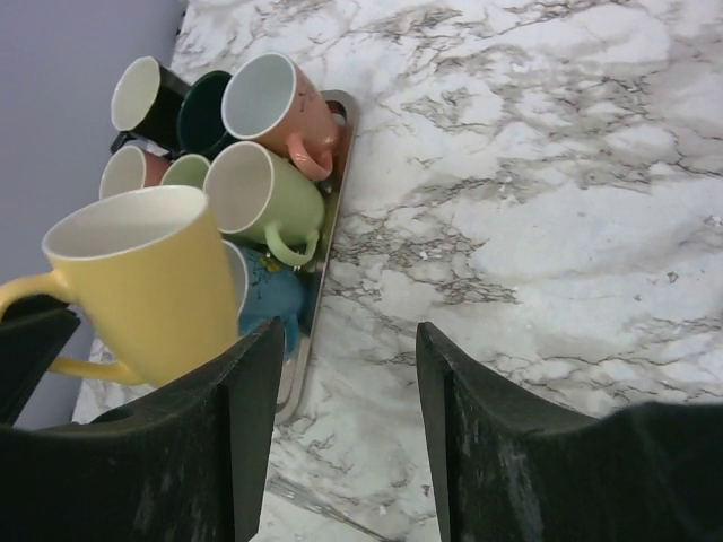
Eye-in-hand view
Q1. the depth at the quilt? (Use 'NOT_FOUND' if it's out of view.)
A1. NOT_FOUND

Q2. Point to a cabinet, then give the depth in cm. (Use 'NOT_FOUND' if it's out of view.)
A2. NOT_FOUND

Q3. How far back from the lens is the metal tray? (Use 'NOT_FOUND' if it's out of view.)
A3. The depth is 44.6 cm.

